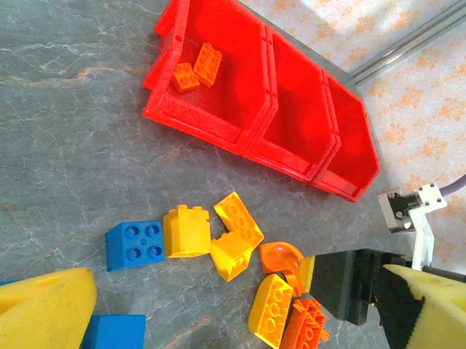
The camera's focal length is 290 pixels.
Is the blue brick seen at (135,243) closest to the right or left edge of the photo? Left
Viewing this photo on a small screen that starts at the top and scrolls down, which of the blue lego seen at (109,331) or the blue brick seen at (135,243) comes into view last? The blue lego
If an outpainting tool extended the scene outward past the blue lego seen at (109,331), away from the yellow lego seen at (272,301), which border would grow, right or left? Left
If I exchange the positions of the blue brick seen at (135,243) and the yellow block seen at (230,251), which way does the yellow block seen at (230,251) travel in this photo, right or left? Left
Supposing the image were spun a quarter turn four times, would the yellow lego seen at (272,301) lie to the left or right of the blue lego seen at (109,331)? Right
